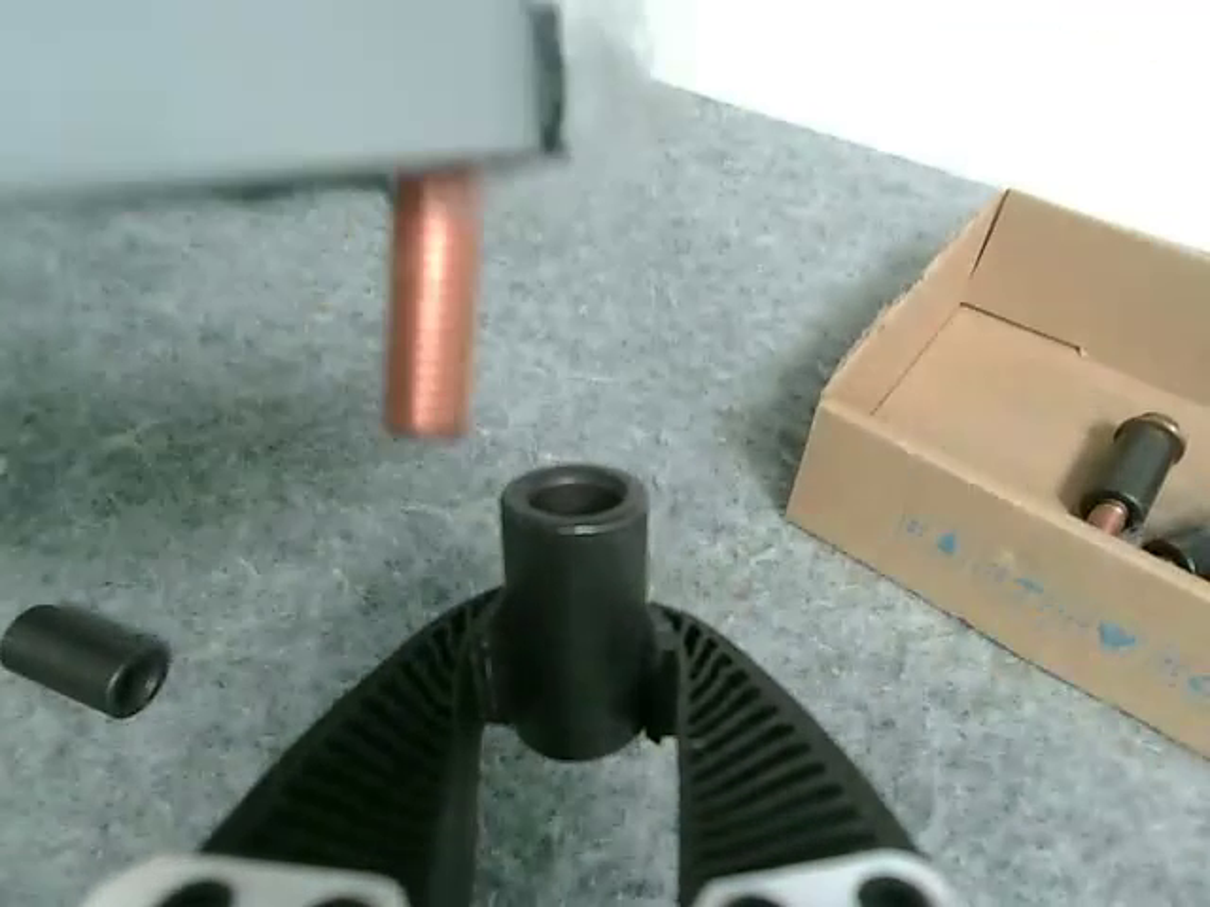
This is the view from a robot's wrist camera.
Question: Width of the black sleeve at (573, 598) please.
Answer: 2.0 centimetres.

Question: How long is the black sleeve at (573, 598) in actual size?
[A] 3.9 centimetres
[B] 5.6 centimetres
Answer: A

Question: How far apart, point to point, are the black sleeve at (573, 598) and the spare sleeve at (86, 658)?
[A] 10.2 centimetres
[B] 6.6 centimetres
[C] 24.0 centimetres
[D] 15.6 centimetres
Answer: D

